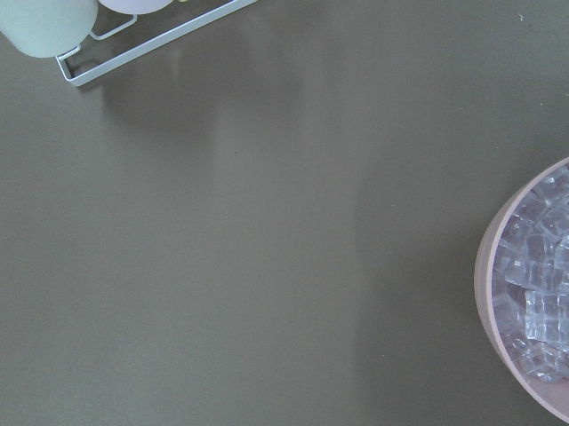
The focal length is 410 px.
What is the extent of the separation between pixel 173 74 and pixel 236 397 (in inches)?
12.21

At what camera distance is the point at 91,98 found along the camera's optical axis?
401 millimetres

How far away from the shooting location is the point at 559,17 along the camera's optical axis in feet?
1.265

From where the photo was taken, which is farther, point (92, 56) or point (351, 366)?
point (92, 56)

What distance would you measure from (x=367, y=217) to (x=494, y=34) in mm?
211

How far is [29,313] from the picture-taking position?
39.1 cm

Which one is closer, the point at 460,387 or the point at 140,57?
the point at 460,387

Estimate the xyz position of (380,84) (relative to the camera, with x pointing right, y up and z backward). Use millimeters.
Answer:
(90, 123, -389)

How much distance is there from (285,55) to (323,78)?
4.2 cm

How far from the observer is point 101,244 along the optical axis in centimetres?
39.2

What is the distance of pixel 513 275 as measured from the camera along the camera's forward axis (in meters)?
0.317

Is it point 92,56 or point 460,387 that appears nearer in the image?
point 460,387

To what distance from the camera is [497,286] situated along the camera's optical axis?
1.031 feet

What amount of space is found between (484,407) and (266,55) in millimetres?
381

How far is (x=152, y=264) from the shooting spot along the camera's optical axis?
1.277 feet

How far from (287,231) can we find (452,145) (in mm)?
172

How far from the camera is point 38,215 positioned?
397 mm

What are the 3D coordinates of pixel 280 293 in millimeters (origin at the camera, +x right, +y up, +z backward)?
(-4, -72, -383)

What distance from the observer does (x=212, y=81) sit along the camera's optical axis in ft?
1.300

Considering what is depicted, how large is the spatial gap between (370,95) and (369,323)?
21.2cm

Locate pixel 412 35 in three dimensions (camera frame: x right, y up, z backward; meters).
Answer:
(0.121, 0.170, -0.390)
